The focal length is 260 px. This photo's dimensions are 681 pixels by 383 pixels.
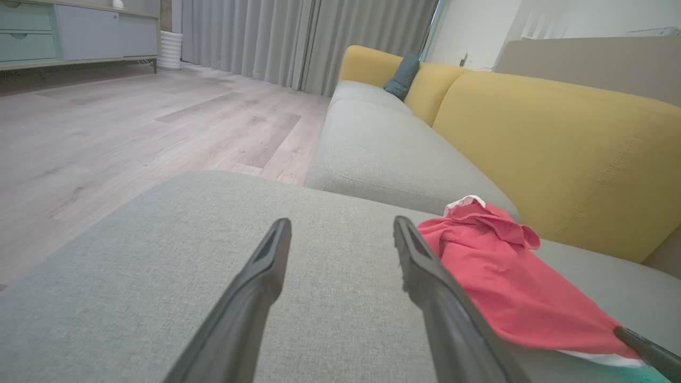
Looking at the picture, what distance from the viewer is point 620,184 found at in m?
0.538

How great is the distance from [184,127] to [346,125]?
1070 mm

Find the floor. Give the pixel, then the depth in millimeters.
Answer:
(106, 133), 1197 millimeters

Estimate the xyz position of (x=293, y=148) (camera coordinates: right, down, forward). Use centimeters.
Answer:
(-28.5, -33.3, 159.6)

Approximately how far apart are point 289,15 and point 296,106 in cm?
140.7

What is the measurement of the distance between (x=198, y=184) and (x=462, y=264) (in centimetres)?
37.0

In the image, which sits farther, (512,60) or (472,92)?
(512,60)

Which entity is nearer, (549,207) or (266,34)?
(549,207)

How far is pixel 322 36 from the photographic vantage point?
10.585 feet

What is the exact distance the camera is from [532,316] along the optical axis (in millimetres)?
230

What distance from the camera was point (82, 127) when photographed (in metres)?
1.197

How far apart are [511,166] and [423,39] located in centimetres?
313.0

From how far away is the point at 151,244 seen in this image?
26.2 cm

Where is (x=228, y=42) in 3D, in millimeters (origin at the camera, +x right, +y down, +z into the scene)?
(-1422, -2036, 3242)

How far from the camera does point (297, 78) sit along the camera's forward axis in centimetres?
338.9

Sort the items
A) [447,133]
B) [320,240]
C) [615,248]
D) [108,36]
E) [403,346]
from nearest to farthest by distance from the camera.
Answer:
[403,346] < [320,240] < [615,248] < [447,133] < [108,36]

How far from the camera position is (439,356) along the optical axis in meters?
0.068

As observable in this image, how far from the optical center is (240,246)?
11.05 inches
